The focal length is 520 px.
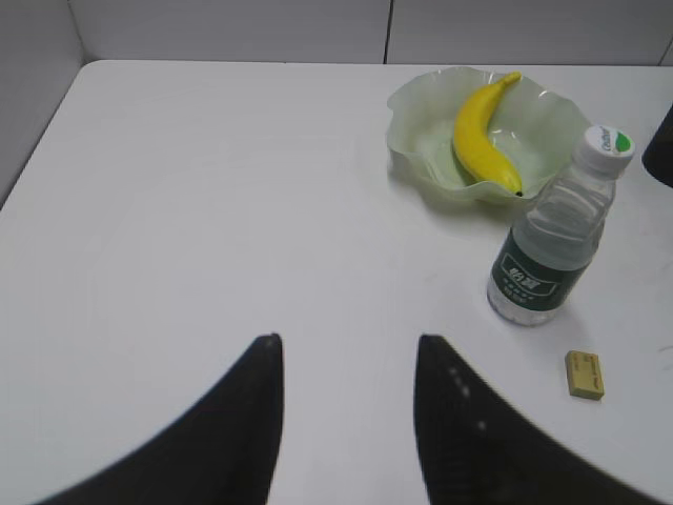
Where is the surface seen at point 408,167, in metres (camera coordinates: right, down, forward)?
(0.076, -0.071, 0.544)

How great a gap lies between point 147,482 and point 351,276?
0.377 m

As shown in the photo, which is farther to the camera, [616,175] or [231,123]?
[231,123]

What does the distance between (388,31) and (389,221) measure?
1.019 ft

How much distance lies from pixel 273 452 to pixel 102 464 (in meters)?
0.275

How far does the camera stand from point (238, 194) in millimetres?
507

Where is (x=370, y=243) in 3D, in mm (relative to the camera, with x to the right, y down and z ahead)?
(31, 8, 467)

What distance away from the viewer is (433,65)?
2.311 feet

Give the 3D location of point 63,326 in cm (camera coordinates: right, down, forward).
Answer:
(-20.7, 6.9, 39.6)

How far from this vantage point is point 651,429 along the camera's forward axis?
35.7cm

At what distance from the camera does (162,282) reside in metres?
0.428

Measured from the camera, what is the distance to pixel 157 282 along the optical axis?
428 millimetres

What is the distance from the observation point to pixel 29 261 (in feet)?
1.443

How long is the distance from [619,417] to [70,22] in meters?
0.705

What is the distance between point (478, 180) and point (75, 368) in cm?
37.5

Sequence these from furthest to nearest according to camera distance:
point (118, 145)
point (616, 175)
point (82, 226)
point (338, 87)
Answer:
1. point (338, 87)
2. point (118, 145)
3. point (82, 226)
4. point (616, 175)

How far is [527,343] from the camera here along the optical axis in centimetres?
39.9

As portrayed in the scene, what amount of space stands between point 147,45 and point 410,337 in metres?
0.515

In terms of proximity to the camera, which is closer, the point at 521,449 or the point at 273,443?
the point at 521,449

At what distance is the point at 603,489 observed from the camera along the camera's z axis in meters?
0.064

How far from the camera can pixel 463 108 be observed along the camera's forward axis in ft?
1.873

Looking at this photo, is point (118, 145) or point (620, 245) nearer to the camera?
point (620, 245)

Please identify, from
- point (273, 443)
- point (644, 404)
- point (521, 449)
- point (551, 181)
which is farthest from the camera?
point (644, 404)
